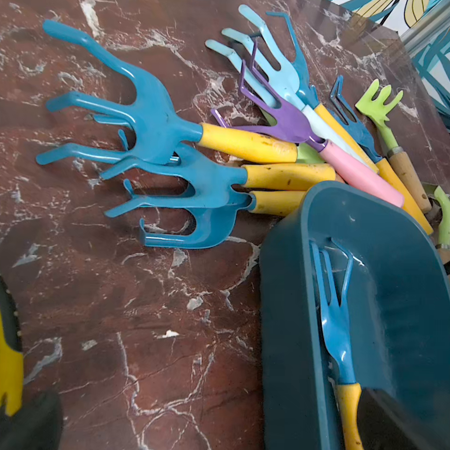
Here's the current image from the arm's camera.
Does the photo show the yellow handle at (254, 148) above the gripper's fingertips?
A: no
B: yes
B

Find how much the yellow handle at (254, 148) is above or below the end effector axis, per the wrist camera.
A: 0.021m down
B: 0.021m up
B

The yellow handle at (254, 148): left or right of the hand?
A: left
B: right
B

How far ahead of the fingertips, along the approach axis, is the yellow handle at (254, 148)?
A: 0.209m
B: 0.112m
A

